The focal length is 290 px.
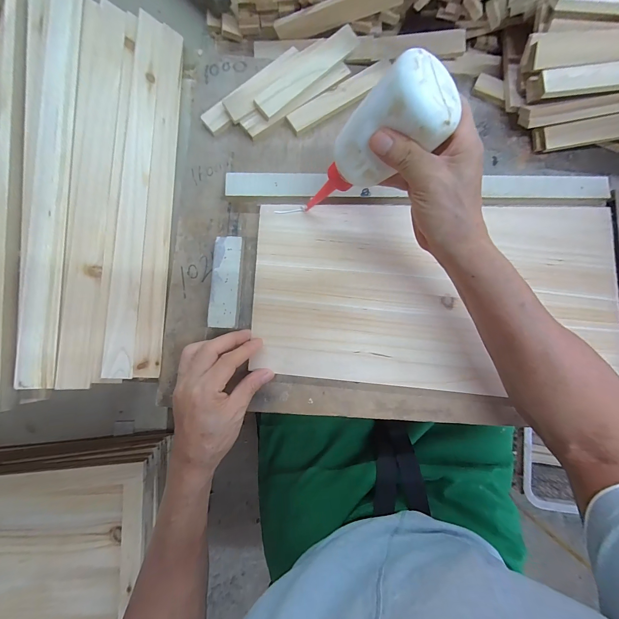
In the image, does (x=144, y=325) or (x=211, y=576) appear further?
(x=211, y=576)

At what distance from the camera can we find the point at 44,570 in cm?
43.1

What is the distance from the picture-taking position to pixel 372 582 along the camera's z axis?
24.0cm

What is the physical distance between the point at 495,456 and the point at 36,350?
0.559 metres

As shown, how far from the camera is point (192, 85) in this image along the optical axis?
1.328 ft

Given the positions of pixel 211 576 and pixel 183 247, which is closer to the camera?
pixel 183 247

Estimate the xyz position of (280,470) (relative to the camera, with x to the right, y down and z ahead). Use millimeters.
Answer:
(-40, 222, 406)

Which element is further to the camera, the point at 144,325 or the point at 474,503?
the point at 474,503

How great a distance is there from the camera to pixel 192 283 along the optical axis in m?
0.348

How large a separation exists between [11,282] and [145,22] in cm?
35.5

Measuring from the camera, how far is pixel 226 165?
369 mm

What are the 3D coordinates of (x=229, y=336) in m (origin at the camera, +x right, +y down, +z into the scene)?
(-0.086, 0.029, 0.317)

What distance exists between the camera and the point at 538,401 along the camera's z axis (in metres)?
0.254

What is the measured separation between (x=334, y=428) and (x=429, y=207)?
317mm

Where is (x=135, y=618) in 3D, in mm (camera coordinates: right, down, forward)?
(-166, 295, 281)

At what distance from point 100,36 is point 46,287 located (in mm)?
307

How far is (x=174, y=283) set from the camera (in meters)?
0.346

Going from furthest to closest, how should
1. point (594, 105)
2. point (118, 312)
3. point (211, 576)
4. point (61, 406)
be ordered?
point (211, 576) > point (61, 406) > point (594, 105) > point (118, 312)

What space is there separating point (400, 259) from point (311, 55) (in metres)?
0.283

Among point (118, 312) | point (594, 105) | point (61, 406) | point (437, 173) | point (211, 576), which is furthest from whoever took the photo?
point (211, 576)

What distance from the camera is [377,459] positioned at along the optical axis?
1.244 feet

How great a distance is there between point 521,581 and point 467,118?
0.330 meters

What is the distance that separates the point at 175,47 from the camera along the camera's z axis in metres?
0.391
